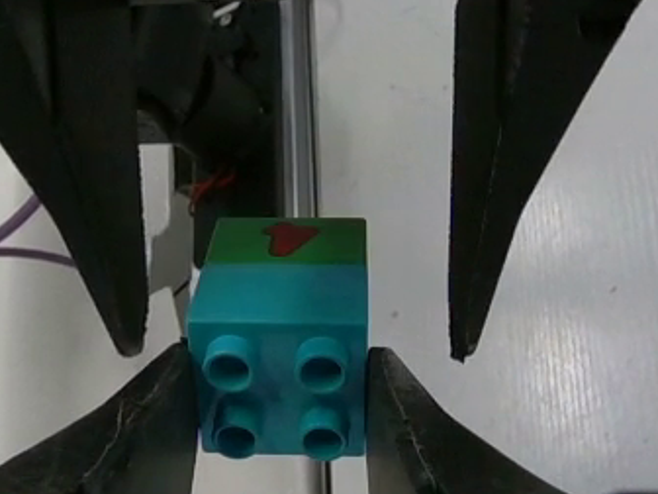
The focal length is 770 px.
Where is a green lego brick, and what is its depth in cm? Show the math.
Position in the image: (318, 242)
Edges: (212, 241), (365, 241)
Span in pixels = 365 - 212 = 153 px
True span ≈ 3.0 cm
Depth = focal length * true span / span in pixels = 770 * 3.0 / 153 = 15.1 cm
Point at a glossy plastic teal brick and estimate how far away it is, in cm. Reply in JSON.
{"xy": [279, 310], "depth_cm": 13.3}
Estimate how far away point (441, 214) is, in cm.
43.6
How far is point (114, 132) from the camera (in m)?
0.153
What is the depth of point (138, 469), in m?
0.095
